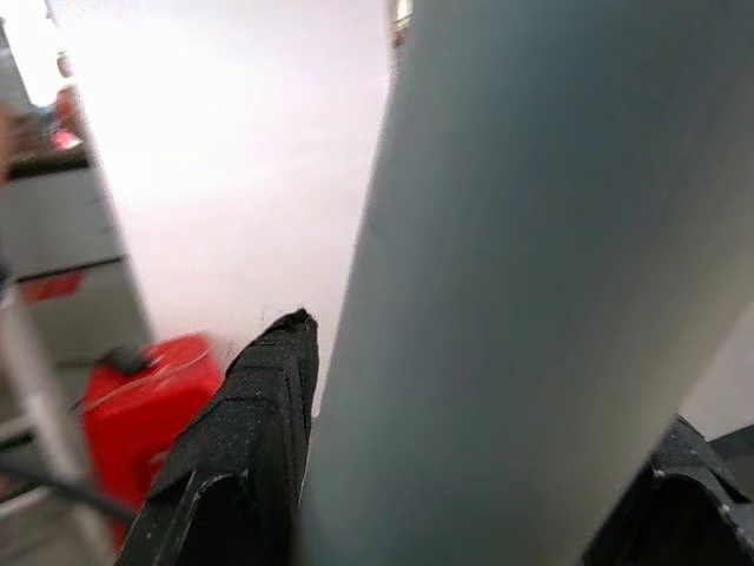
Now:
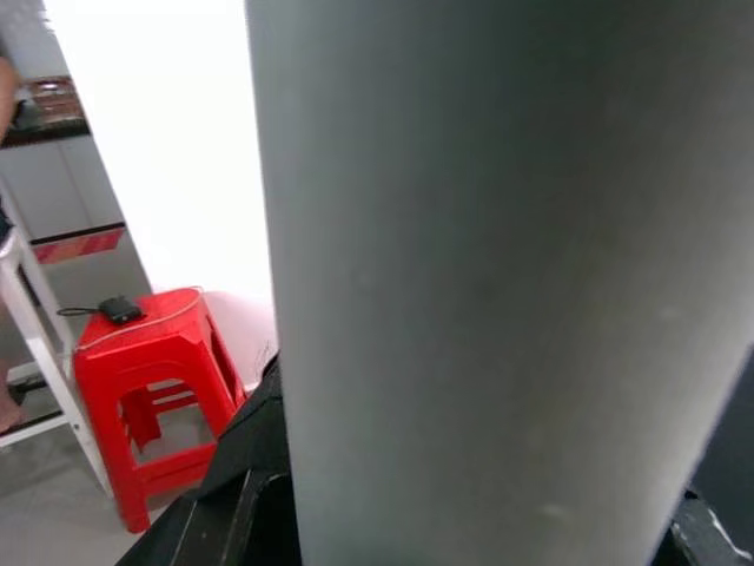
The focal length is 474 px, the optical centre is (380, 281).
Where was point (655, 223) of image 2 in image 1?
out of view
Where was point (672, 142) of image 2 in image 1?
out of view
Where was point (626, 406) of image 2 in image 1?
out of view
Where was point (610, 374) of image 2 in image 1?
out of view
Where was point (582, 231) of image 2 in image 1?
out of view
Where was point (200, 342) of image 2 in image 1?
hidden
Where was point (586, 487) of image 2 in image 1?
out of view
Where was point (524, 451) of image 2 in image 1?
out of view
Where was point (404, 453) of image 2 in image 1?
out of view
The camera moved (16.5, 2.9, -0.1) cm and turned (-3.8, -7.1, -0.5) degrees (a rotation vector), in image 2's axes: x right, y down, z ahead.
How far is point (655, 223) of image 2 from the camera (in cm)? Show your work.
Same point in image 1: out of view, so can't triangulate
Depth ≈ 4.2 cm
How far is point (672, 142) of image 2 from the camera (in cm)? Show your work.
Same point in image 1: out of view, so can't triangulate
Depth ≈ 3.9 cm
